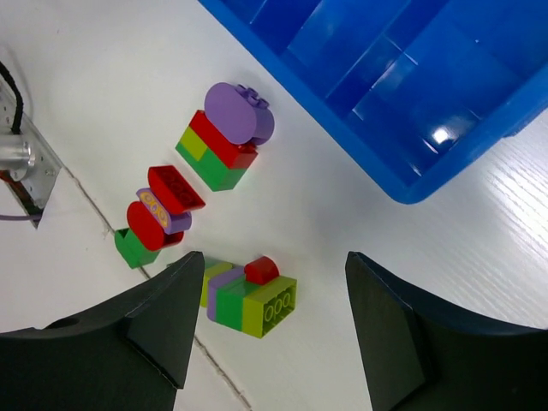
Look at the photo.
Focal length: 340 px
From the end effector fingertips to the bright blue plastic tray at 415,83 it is 185 millimetres.
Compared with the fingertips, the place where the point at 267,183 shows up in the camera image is higher.
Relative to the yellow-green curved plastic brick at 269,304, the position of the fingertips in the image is higher.
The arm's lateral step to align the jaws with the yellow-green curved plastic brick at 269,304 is 6 millimetres to the left.
